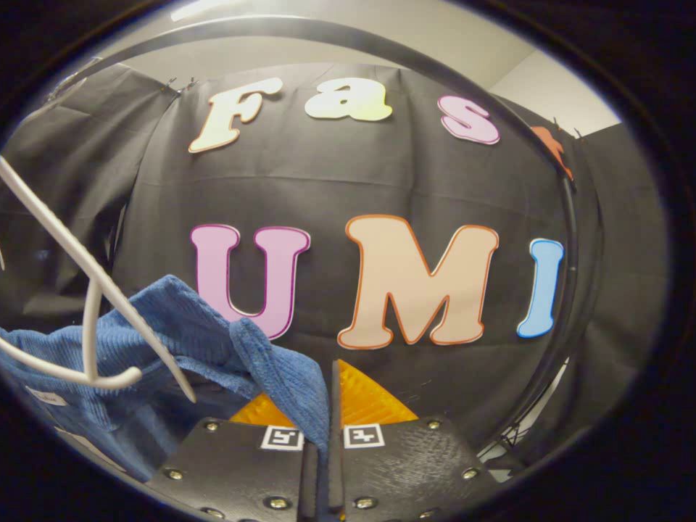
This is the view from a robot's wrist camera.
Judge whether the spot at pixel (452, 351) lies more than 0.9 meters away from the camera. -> No.
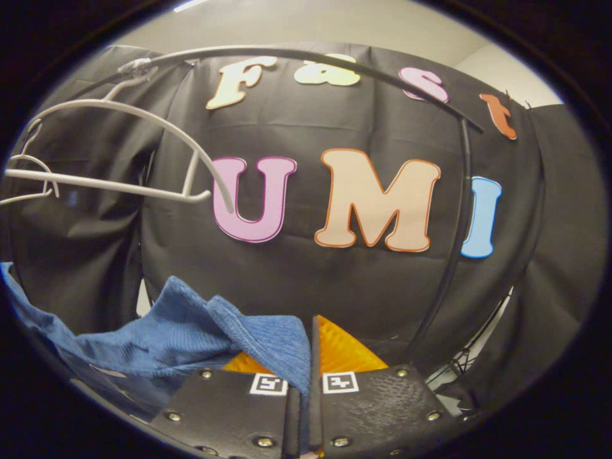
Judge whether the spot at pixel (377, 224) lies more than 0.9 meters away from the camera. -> No.
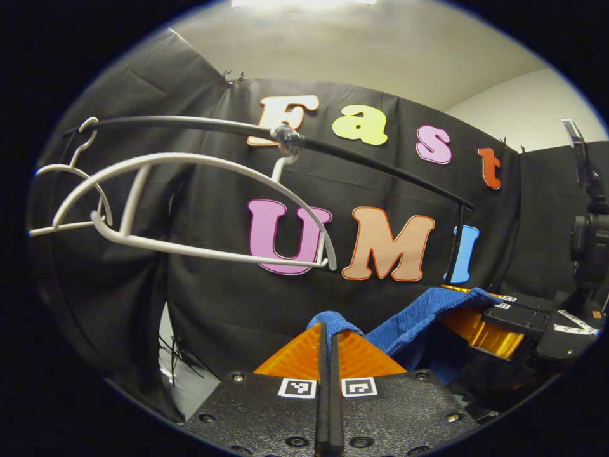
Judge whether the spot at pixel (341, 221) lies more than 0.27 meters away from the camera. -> Yes.
